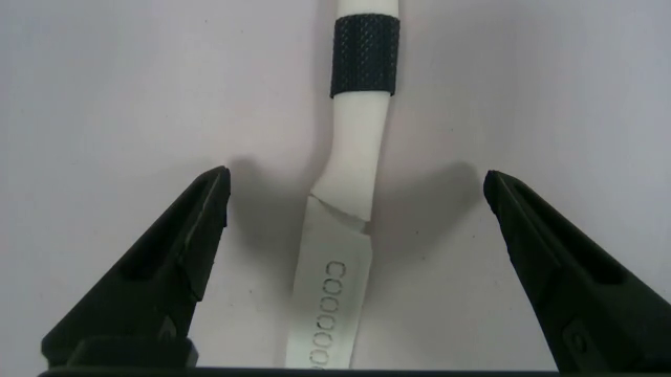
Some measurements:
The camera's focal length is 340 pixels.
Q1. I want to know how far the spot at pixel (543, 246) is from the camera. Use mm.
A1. 87mm

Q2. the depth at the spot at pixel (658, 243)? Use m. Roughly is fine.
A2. 0.15m

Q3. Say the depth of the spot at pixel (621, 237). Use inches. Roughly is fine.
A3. 6in

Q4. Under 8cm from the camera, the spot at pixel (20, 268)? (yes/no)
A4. No

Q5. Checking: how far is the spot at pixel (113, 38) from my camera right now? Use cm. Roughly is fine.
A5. 16cm

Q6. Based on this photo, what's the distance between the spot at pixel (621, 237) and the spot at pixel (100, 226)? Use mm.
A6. 235mm

